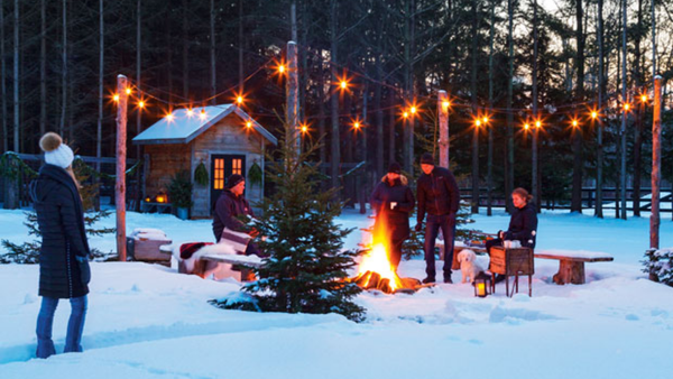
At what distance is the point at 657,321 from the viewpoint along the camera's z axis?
6527mm

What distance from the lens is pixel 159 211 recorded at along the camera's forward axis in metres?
26.0

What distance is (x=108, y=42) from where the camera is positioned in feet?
118

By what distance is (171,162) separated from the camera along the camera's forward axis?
84.9ft

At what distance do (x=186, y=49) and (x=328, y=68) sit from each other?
8.34m

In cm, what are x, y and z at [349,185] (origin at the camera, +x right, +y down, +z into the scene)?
(80, -24, 3878)

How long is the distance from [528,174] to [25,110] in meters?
27.0

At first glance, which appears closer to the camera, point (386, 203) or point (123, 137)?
point (386, 203)

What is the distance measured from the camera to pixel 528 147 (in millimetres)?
33094

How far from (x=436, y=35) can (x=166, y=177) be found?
16.2 meters

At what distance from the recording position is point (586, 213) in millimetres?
32188

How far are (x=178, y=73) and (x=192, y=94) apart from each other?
2487 mm

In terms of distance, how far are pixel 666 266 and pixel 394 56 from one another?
1920 cm

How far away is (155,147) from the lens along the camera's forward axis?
26844 mm

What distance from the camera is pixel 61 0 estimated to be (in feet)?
102

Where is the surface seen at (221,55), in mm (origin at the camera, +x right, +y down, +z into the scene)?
(-7020, -8184, 38188)

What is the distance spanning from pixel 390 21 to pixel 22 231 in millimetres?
23366

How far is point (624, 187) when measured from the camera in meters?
25.8

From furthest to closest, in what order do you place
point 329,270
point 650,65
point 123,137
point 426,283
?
1. point 650,65
2. point 123,137
3. point 426,283
4. point 329,270

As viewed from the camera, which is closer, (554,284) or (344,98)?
(554,284)

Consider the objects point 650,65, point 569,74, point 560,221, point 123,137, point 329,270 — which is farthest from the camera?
point 569,74

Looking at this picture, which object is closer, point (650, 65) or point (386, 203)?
point (386, 203)

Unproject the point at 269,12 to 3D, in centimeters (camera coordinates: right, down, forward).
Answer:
(-359, -950, 3362)
